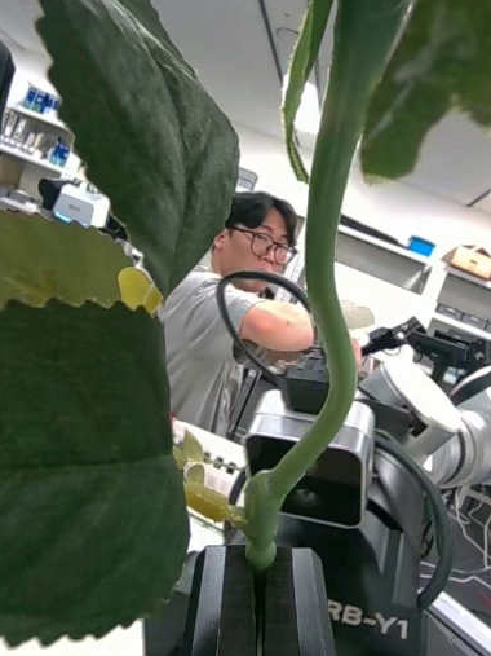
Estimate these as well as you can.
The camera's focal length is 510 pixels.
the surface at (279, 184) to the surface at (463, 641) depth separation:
3.91 m
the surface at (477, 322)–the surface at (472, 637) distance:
4.07 m
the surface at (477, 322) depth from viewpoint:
5.58 m
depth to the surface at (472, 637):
2.11 m
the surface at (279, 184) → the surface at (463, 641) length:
4.98 m
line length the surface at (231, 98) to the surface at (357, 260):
2.29 m
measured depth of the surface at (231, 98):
5.50 m
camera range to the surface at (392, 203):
5.90 m
